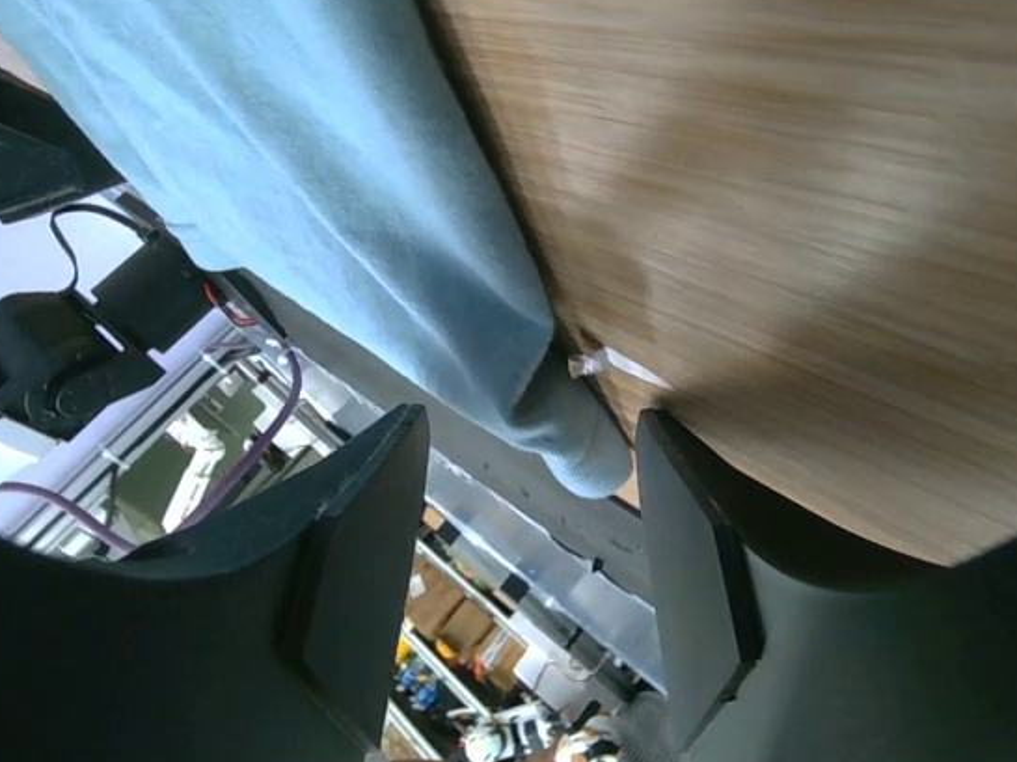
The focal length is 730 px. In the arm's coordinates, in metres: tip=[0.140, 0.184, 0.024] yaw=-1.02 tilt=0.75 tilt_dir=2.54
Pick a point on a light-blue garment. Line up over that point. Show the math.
Light-blue garment: pixel (226, 32)
Where the gripper would land: (529, 417)
Offset right in the image ~ -0.064 m
Offset up in the image ~ 0.059 m
Image right, in the arm's axes = (cos(yaw), sin(yaw)) = (cos(-1.02), sin(-1.02)) = (0.523, -0.852)
Image up, in the arm's axes = (-sin(yaw), cos(yaw)) = (0.852, 0.523)
Move = offset right * image right + offset up * image up = -0.064 * (0.523, -0.852) + 0.059 * (0.852, 0.523) = (0.017, 0.085) m
Goal = tip + move = (0.140, 0.184) + (0.017, 0.085) = (0.157, 0.269) m
Distance to move = sqrt(0.017**2 + 0.085**2) = 0.087 m
Lined up before the move (within 0.02 m)? 0.087 >= 0.02, so no
